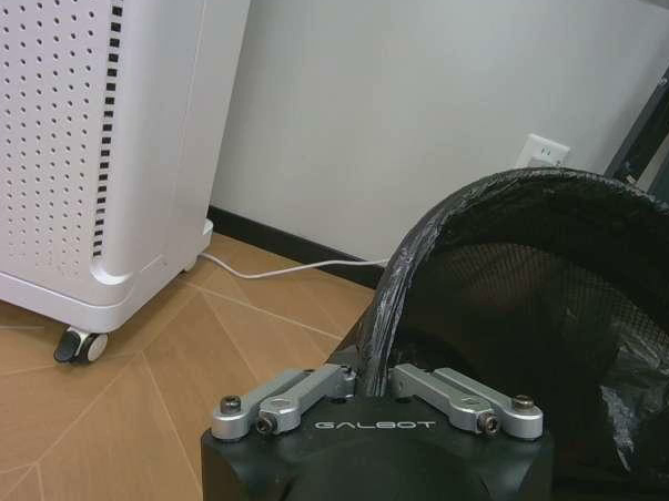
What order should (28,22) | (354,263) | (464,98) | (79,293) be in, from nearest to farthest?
(28,22)
(79,293)
(464,98)
(354,263)

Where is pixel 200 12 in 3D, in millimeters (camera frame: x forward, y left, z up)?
(500, 153, 271)

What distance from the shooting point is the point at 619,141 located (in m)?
0.817

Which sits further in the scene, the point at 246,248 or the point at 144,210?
the point at 246,248

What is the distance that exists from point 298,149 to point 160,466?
642 millimetres

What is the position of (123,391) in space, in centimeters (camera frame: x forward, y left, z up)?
(55.5, 27.0, -18.1)

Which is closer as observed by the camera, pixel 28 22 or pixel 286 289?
pixel 28 22

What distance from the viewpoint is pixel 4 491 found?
1.359 ft

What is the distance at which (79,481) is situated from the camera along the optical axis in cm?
44.2

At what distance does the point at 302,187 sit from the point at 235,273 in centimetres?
23.3

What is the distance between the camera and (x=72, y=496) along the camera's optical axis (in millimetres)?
428

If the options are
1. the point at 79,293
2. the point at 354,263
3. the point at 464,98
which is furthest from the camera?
the point at 354,263

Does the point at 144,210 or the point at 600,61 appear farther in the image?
the point at 600,61

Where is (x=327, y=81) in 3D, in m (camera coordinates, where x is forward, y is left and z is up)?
(0.860, 0.013, 0.331)

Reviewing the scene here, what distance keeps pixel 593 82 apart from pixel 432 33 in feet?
0.999

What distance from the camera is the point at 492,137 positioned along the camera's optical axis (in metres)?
0.850

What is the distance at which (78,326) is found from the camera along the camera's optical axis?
0.550 m

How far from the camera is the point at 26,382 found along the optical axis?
52.3 cm

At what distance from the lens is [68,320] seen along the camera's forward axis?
548 mm

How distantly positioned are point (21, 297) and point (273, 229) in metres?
0.525

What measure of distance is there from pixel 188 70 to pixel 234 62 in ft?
0.521

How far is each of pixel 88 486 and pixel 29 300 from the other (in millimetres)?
245

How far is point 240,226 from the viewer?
3.283 ft
